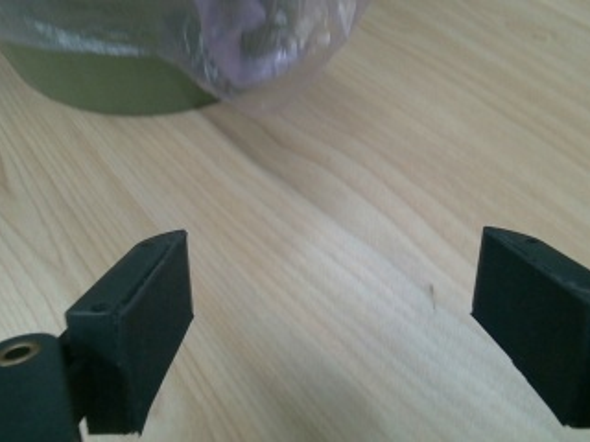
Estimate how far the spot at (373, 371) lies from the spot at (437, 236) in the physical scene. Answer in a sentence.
The distance from the spot at (437, 236) to the spot at (373, 371) is 6.5 cm.
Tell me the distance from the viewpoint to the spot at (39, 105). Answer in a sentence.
The range from the camera to the spot at (39, 105) is 19.6 cm.
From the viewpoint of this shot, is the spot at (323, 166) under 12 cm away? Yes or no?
no
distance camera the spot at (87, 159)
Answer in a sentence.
The picture puts the spot at (87, 159) at a depth of 18.2 cm.
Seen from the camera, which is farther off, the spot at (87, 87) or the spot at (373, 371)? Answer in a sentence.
Comparing the spot at (87, 87) with the spot at (373, 371), the object at greater depth is the spot at (87, 87).
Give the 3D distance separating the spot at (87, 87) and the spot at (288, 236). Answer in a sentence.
Measured point to point, the spot at (87, 87) and the spot at (288, 236) are 11.6 cm apart.
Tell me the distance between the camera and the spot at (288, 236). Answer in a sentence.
From the viewpoint of this photo, the spot at (288, 236) is 16.7 cm away.
